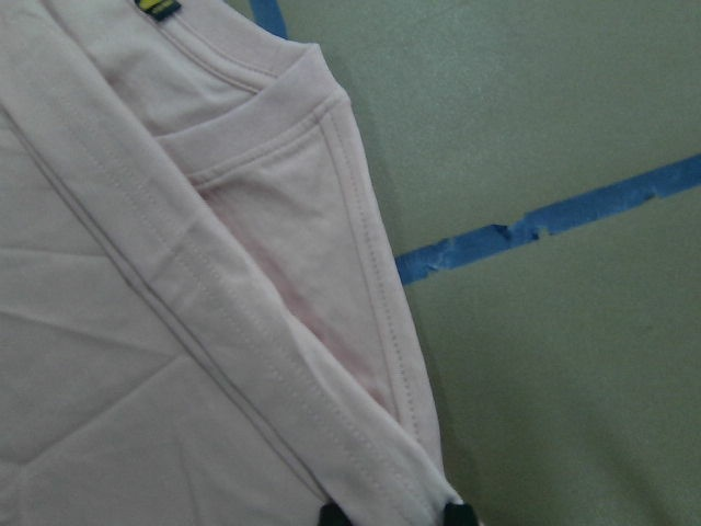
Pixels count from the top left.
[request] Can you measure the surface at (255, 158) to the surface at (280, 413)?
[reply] 85 mm.
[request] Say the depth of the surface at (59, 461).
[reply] 159 mm.
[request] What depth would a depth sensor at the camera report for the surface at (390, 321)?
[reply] 162 mm.
